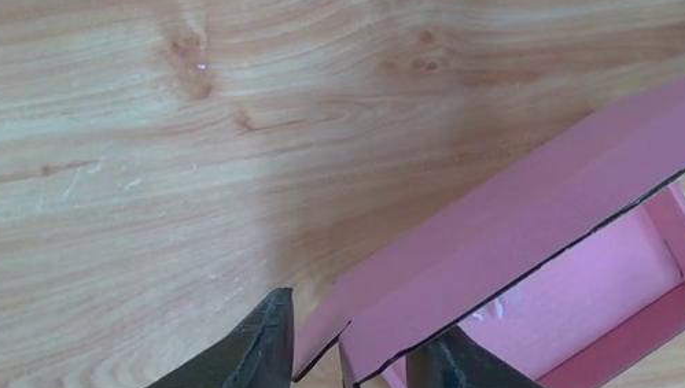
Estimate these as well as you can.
Quick one: depth of the surface at (165, 200) in inches? No need to be exact.
Answer:
9 inches, roughly.
Say whether the surface at (374, 80) is located less than 20 inches from the camera that shot this. (Y/N)
Answer:
Y
Give me the range from the camera to the surface at (98, 229). In inches, please. No need to be exact.
Answer:
The camera is 9 inches from the surface at (98, 229).
Estimate how far from the lens the surface at (681, 237) is. In inches, please. No need to be exact.
Answer:
The depth is 9 inches.
How far is the surface at (563, 300) from me, looking through this camera in inches? No need to be exact.
Answer:
It's 9 inches away.
Tell me how far it is between the surface at (165, 200) and the surface at (563, 300). In inches, please. No need to be exact.
Answer:
Roughly 6 inches.
Camera-to-surface at (494, 41) range in inches? No need to be exact.
Answer:
It's 9 inches away.
